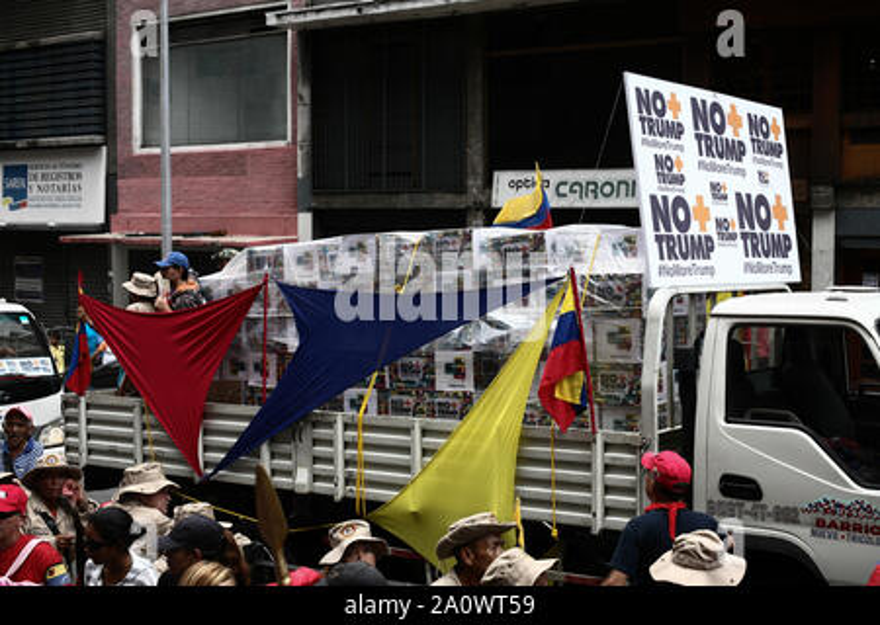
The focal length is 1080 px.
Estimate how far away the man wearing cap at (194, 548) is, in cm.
448.8
